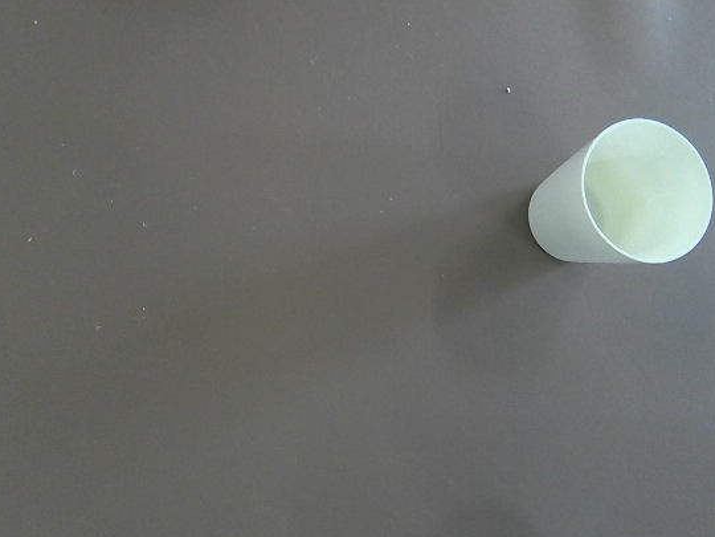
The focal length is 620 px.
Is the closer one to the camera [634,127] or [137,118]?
[634,127]

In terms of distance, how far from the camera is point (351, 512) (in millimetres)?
351

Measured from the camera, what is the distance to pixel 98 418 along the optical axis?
0.332m

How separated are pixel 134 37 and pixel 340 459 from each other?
27.0cm

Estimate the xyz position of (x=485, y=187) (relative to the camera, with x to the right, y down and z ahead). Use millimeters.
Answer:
(81, -51, 388)

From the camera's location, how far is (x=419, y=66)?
1.272 ft

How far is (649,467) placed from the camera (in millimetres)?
388

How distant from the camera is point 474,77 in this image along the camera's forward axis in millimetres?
394

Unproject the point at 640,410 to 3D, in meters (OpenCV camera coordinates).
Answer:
(0.180, 0.090, 0.391)

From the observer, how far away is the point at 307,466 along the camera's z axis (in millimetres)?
350

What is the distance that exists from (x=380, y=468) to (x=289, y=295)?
113 millimetres

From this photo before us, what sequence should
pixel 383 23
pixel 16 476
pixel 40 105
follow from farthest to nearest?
pixel 383 23 → pixel 40 105 → pixel 16 476

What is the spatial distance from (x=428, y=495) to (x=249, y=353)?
0.133 metres

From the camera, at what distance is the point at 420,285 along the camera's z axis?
0.373m

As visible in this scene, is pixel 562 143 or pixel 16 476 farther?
pixel 562 143

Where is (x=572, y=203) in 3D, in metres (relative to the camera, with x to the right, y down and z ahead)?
(0.113, -0.034, 0.322)

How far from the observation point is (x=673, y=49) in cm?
42.5

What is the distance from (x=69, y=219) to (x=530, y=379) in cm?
28.4

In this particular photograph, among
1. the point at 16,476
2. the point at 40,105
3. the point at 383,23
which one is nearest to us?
the point at 16,476

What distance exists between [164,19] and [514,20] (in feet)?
0.728

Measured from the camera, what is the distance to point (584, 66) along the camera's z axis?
41.0 cm

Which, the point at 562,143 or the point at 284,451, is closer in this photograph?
the point at 284,451

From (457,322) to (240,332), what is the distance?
0.425 ft
